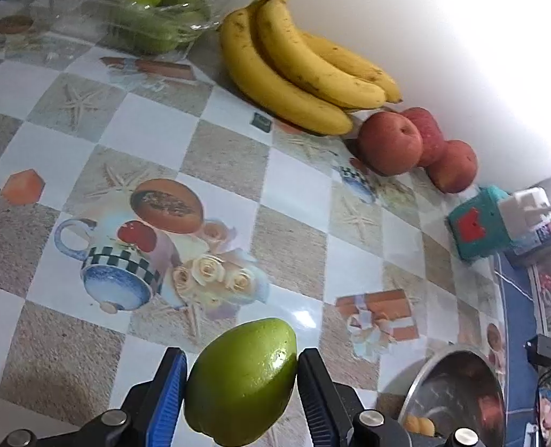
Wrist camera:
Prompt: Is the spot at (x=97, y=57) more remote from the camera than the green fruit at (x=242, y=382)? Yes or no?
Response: yes

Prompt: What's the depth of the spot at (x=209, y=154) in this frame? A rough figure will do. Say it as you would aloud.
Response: twenty-six centimetres

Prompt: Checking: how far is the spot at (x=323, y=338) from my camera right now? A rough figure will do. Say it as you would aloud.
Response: twenty-three centimetres

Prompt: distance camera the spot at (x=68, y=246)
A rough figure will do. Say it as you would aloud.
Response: seventeen centimetres

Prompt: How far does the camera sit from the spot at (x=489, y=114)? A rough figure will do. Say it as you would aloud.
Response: forty-two centimetres

